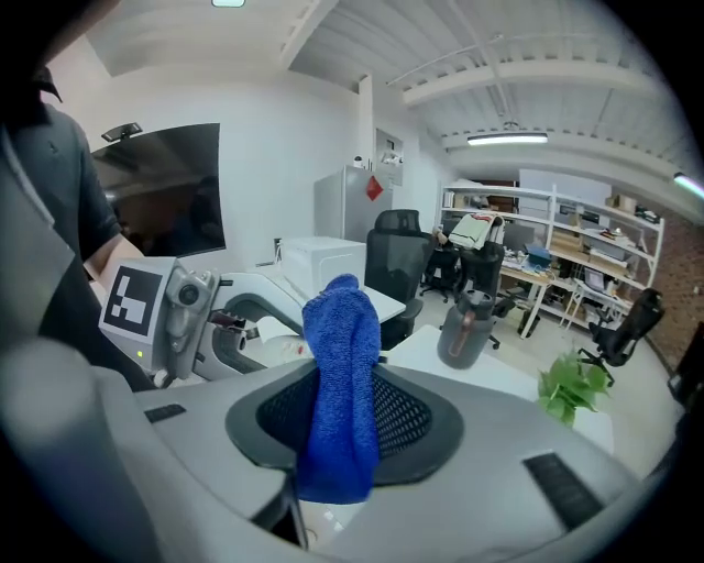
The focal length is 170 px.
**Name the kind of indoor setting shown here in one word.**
Office

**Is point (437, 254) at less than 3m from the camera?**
yep

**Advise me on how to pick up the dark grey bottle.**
Grip it firmly around its body and keep it upright in case there is liquid inside.

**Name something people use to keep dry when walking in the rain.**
An umbrella

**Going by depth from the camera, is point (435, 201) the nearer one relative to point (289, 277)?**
nope

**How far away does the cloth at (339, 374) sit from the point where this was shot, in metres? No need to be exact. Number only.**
0.1

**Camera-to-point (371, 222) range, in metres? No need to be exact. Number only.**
1.3

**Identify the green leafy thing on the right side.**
A plant

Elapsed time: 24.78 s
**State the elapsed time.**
The elapsed time is 24.78 seconds.

